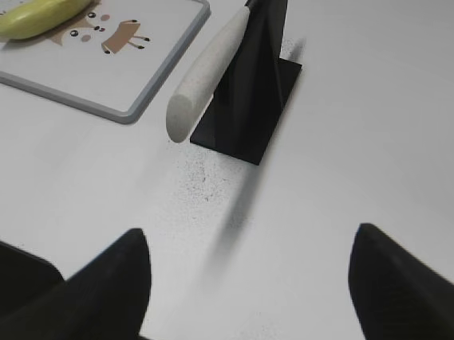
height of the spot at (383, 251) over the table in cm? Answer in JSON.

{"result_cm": 24.2}

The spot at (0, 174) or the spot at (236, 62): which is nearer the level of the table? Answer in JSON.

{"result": "spot at (0, 174)"}

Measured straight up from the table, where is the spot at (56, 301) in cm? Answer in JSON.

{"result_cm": 25.2}

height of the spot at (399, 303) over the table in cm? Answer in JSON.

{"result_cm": 24.5}

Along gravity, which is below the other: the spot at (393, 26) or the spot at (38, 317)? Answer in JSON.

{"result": "spot at (393, 26)"}

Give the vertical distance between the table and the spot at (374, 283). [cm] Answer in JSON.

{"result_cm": 23.3}

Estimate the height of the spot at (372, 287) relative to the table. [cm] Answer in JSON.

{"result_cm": 23.1}

